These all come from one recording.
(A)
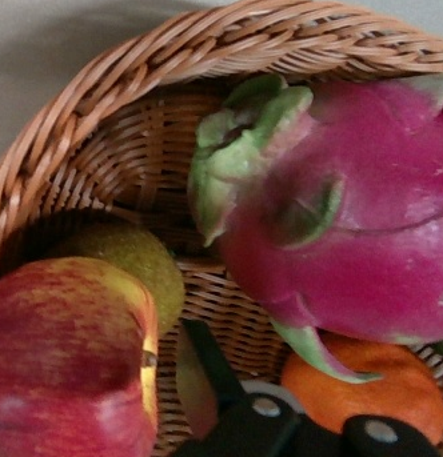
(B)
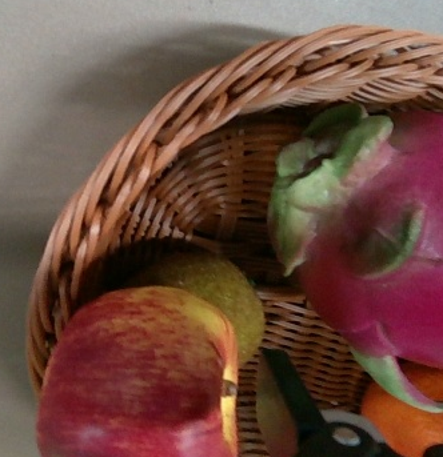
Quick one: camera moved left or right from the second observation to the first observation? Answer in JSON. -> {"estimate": "right"}
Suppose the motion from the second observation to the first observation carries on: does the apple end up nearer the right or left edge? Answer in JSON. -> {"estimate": "left"}
